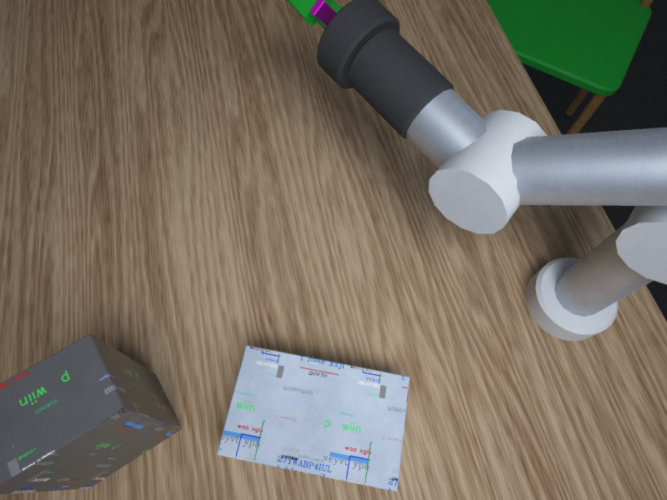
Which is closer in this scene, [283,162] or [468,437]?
[468,437]

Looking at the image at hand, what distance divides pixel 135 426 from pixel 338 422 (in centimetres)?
17.0

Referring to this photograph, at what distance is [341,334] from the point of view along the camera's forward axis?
1.679ft

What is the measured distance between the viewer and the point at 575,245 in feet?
1.872

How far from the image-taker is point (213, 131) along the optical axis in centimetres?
62.8

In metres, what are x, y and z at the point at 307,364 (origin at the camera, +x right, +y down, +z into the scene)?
(-0.025, 0.109, 0.439)

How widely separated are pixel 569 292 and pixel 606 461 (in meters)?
0.172

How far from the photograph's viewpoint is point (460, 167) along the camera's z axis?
13.45 inches

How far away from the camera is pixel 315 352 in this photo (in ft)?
1.647

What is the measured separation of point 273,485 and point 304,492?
0.031 m

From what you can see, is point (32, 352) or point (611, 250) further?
point (32, 352)

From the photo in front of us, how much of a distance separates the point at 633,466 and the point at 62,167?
0.735 metres

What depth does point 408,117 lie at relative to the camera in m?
0.373

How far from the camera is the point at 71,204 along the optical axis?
57.1cm

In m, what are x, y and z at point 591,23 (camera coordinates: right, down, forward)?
(0.748, -0.656, 1.345)

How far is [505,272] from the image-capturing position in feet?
1.808

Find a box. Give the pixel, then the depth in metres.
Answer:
(317, 417), 0.419 metres

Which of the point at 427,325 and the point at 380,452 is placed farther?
the point at 427,325
